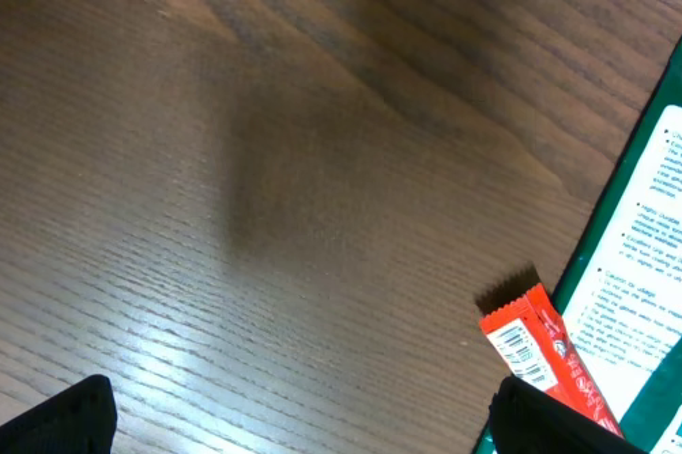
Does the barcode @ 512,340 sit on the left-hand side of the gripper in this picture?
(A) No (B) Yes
A
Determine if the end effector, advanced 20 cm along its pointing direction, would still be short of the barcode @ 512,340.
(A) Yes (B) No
B
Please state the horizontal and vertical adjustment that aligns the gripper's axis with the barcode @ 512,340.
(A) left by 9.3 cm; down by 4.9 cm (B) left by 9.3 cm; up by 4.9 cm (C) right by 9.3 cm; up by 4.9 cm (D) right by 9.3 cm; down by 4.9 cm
D
